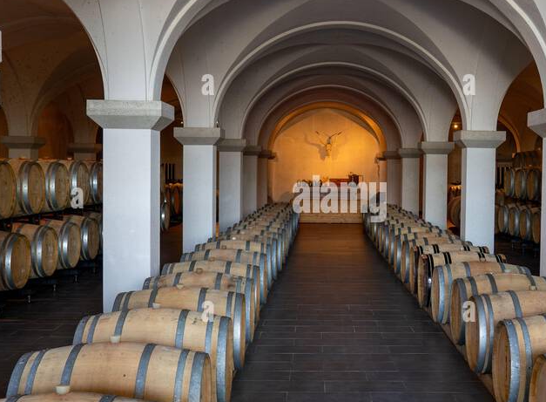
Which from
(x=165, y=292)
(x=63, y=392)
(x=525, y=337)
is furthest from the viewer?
(x=165, y=292)

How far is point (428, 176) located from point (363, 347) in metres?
11.1

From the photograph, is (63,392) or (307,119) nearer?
(63,392)

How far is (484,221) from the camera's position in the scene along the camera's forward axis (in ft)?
47.9

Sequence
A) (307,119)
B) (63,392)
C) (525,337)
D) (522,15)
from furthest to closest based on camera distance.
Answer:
(307,119), (522,15), (525,337), (63,392)

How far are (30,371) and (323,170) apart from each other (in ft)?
109

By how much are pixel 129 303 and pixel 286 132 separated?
104 ft

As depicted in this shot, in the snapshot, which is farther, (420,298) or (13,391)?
(420,298)

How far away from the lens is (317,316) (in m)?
10.2

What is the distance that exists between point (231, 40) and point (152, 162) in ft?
17.6

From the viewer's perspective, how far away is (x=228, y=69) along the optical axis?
14293mm

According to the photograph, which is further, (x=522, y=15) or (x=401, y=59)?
(x=401, y=59)

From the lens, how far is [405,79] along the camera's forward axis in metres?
19.5

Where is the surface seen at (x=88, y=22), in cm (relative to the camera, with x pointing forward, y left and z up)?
(893, 204, 198)

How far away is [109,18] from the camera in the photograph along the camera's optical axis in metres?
8.84

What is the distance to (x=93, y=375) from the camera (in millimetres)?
4420

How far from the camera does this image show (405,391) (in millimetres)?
6606

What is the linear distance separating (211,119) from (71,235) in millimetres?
3193

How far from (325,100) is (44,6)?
69.0 ft

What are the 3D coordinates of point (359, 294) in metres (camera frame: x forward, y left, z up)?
(12.09, -1.37, -1.48)

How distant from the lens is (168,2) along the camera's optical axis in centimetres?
873

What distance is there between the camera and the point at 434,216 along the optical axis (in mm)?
18036

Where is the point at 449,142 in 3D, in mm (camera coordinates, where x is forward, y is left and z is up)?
(18618, -4329, 1423)
